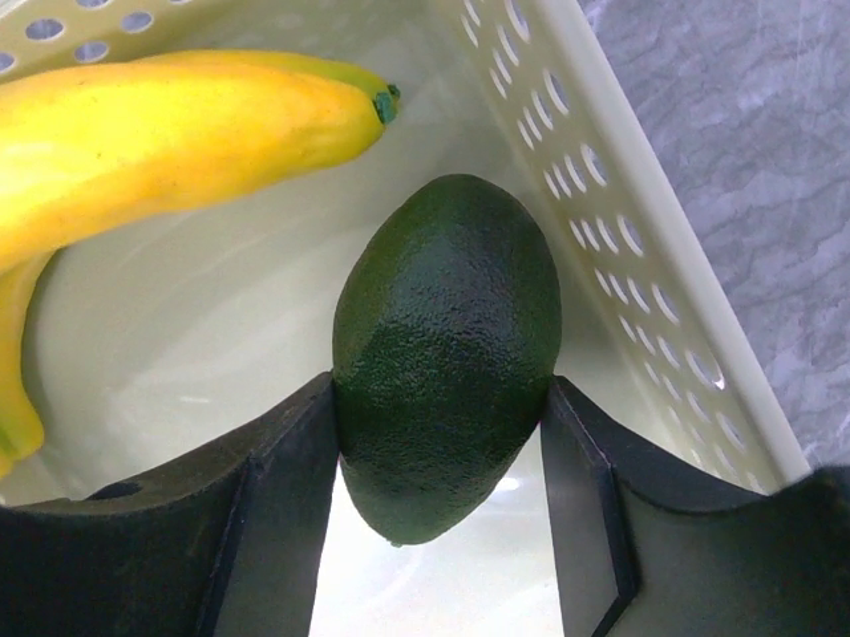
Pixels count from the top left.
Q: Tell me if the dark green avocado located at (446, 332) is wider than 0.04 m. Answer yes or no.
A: yes
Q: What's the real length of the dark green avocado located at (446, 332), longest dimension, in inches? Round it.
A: It measures roughly 3 in.
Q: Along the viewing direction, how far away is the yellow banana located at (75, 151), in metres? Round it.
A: It's roughly 0.11 m from the lens.
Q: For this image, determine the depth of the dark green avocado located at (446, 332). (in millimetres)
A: I'd estimate 124 mm.
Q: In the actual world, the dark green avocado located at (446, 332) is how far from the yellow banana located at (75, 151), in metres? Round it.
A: I'd say 0.08 m.
